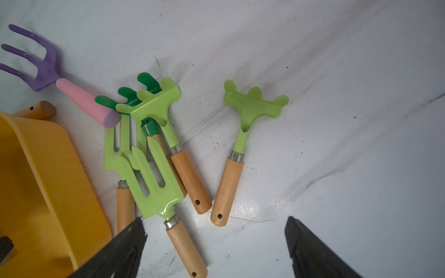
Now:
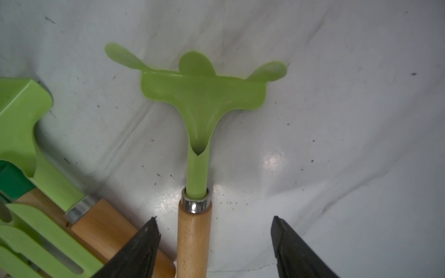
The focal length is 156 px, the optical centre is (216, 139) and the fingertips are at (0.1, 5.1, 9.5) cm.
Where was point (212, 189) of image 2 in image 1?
[244, 157]
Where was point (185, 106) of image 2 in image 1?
[242, 110]
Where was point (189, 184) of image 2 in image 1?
[236, 146]
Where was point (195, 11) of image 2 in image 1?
[254, 73]
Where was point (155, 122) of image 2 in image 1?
[224, 115]
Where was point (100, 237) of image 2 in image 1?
[183, 166]
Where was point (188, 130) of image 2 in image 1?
[241, 120]
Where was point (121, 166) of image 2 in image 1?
[199, 134]
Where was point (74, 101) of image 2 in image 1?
[189, 98]
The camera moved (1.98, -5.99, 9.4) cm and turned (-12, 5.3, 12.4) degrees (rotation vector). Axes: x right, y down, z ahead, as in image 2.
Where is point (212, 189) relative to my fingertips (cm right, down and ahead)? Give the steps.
Match in image 1: (244, 157)
Lens distortion: small
Corrected for the turn = (244, 157) rotated by (12, -5.3, -12.4) degrees = (229, 120)
Parallax in y = 120 − 189 = -69 px
Pixels from centre = 120 − 139 = -19 px
Depth = (focal length × move down − pixels from centre × move ahead) / parallax = (156 × (-5.99) − (-19) × 9.4) / (-69) = (-934.44 − (-178.6)) / (-69) = -755.84 / (-69) = 11.0 cm
Right of the camera ≈ -0.3 cm
Down from the camera ≈ 3.3 cm
From the fingertips = (right, down, depth) − fingertips = (-0.3, 3.3, 11.0) − (0.1, 5.1, 9.5) = (-0.4, -1.8, 1.5) cm
Between the fingers? no
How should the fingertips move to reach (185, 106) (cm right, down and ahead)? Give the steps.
Match in image 1: (242, 110)
Lens distortion: small, but non-square pixels can throw off triangulation
Depth ≈ 8.9 cm
Right of the camera ≈ -1.8 cm
Down from the camera ≈ -1.7 cm
From the fingertips = (right, down, depth) − fingertips = (-1.8, -1.7, 8.9) − (0.1, 5.1, 9.5) = (-1.9, -6.8, -0.6) cm
Between the fingers? no
